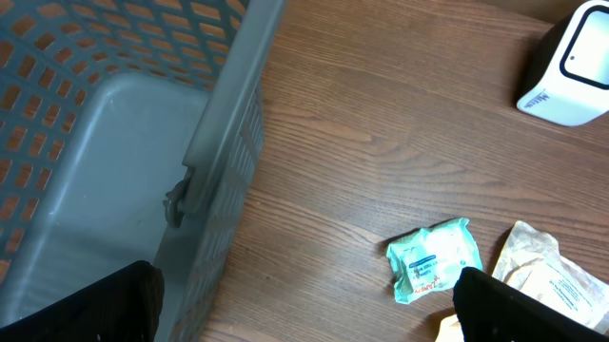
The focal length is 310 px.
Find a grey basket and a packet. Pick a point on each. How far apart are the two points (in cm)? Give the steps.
Grey basket: at (102, 128), depth: about 39.3 cm
Packet: at (430, 255), depth: about 36.6 cm
Difference in the image plane: about 43.8 cm
Depth difference = 39.3 - 36.6 = 2.7 cm
Total distance = sqrt(difference in the image plane^2 + depth difference^2) = sqrt(43.8^2 + 2.7^2) = 43.9 cm
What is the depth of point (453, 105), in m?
0.424
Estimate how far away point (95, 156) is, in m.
0.387
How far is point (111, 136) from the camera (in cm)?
39.3
